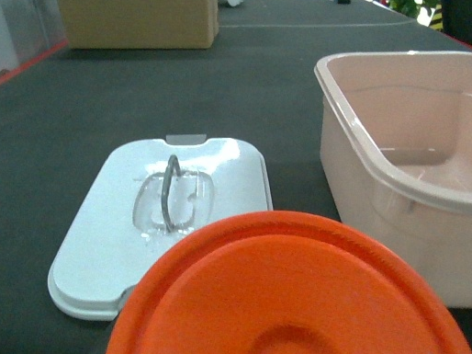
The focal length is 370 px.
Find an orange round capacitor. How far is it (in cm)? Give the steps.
Location: (281, 325)
Endpoints: (119, 313), (450, 313)
Apparent size = 450 − 119 = 331 px
Real size ≈ 6.5 cm
Depth = focal length × real size / apparent size = 370 × 6.5 / 331 = 7.3 cm
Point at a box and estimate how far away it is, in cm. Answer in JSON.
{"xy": [410, 206], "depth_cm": 25.6}
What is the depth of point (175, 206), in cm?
45.9
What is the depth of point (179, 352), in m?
0.075
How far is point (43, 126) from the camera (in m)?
0.718
